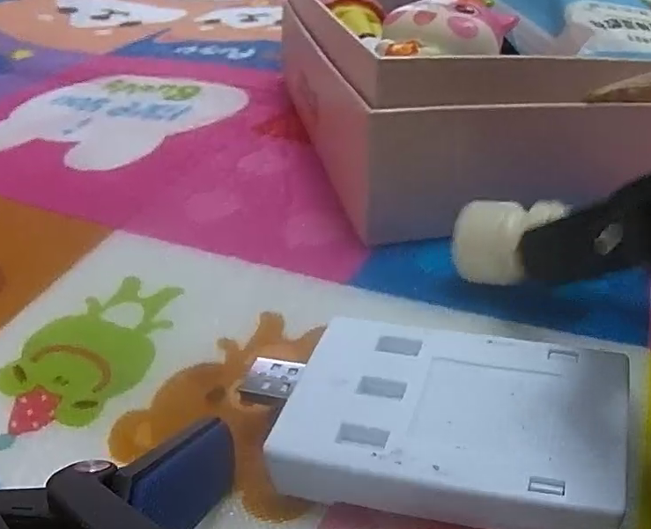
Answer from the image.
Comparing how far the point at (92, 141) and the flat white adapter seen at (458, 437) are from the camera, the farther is the point at (92, 141).
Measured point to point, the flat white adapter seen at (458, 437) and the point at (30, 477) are 10cm apart.
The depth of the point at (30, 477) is 14cm.
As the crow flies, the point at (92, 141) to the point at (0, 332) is 15cm.
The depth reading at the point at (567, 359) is 15cm.
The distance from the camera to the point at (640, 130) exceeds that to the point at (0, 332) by 3cm.
